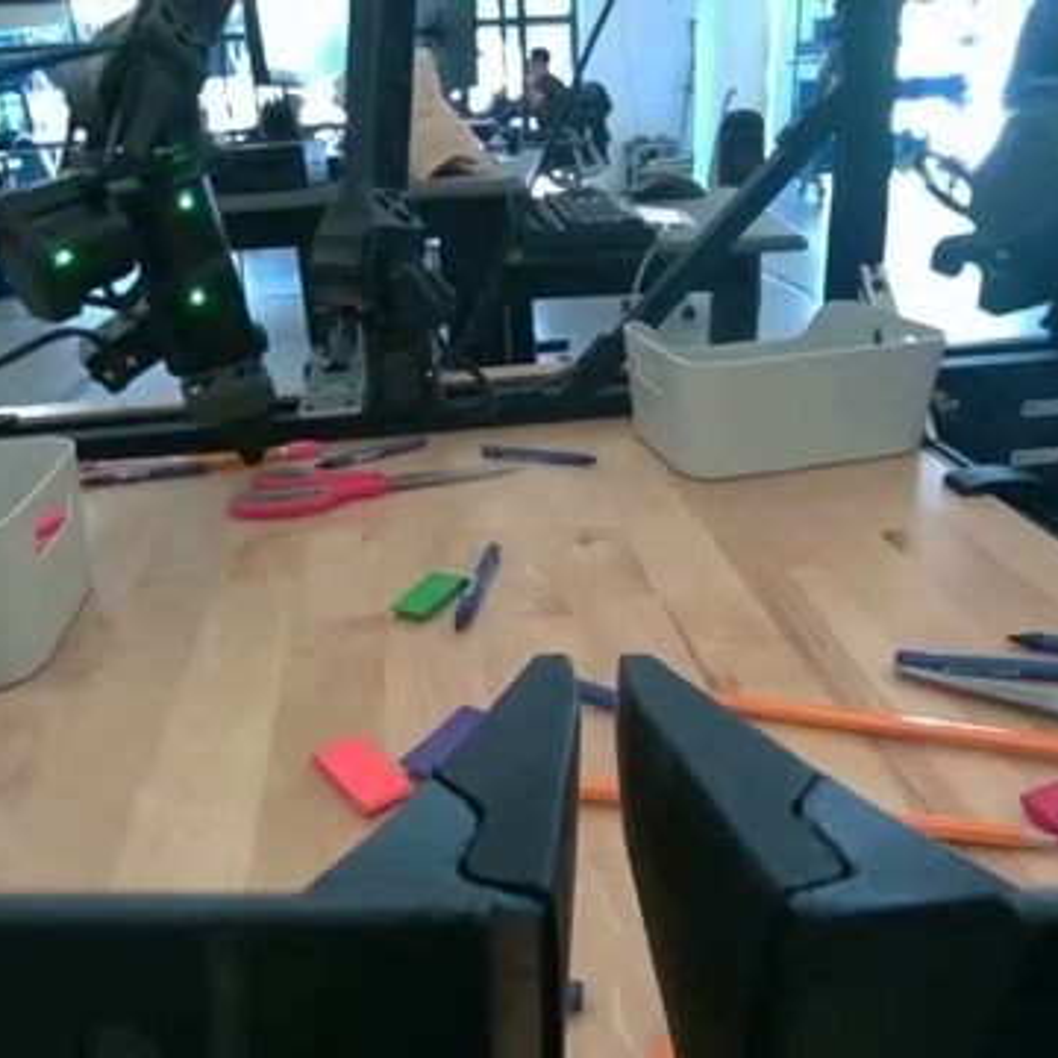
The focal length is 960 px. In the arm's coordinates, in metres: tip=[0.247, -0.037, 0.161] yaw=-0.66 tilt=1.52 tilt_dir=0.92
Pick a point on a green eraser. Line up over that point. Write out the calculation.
Green eraser: pixel (439, 586)
Going straight down, the gripper lands: below the image
Error right in the image ≈ -0.057 m
Error up in the image ≈ 0.361 m
Image right, in the arm's axes = (cos(yaw), sin(yaw)) = (cos(-0.66), sin(-0.66)) = (0.790, -0.613)
Image up, in the arm's axes = (-sin(yaw), cos(yaw)) = (0.613, 0.790)
Move = error right * image right + error up * image up = -0.057 * (0.790, -0.613) + 0.361 * (0.613, 0.790) = (0.176, 0.320) m
Goal = tip + move = (0.247, -0.037) + (0.176, 0.320) = (0.423, 0.283) m
Distance to move = sqrt(0.176^2 + 0.320^2) = 0.365 m
Lined up already (within 0.02 m)? 0.365 >= 0.02, so no
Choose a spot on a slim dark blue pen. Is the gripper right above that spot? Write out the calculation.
Slim dark blue pen: pixel (492, 548)
Going straight down, the gripper lands: below the image
Error right in the image ≈ -0.031 m
Error up in the image ≈ 0.408 m
Image right, in the arm's axes = (cos(yaw), sin(yaw)) = (cos(-0.66), sin(-0.66)) = (0.790, -0.613)
Image up, in the arm's axes = (-sin(yaw), cos(yaw)) = (0.613, 0.790)
Move = error right * image right + error up * image up = -0.031 * (0.790, -0.613) + 0.408 * (0.613, 0.790) = (0.226, 0.341) m
Goal = tip + move = (0.247, -0.037) + (0.226, 0.341) = (0.473, 0.304) m
Distance to move = sqrt(0.226^2 + 0.341^2) = 0.409 m
Lined up (within 0.02 m)? 0.409 >= 0.02, so no
